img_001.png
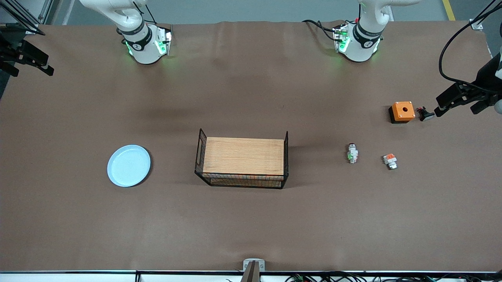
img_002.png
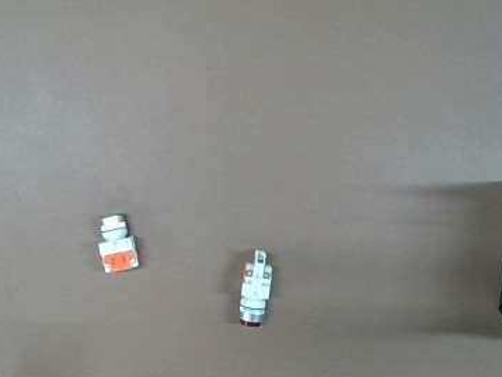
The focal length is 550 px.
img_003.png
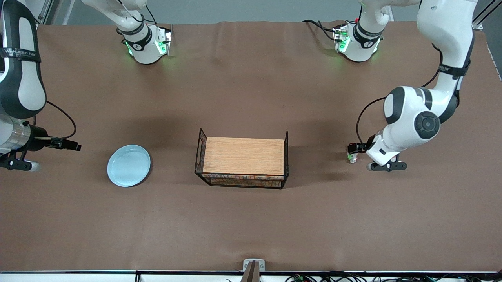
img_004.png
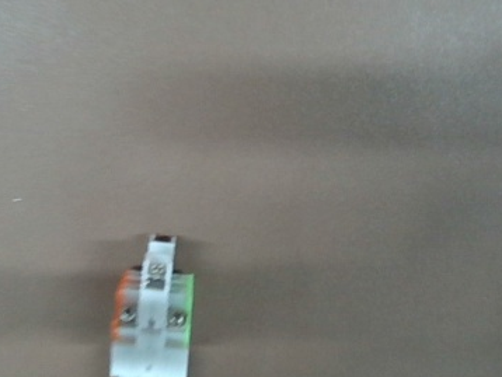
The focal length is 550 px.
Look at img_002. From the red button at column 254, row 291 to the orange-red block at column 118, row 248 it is 15.6 cm.
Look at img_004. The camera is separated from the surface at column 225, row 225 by 23.9 cm.
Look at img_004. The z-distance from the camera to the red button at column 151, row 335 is 20.6 cm.
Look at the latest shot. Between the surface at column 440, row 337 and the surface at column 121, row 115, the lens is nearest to the surface at column 121, row 115.
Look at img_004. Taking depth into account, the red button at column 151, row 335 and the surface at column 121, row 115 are 9.0 cm apart.
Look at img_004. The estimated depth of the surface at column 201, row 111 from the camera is 22.6 cm.
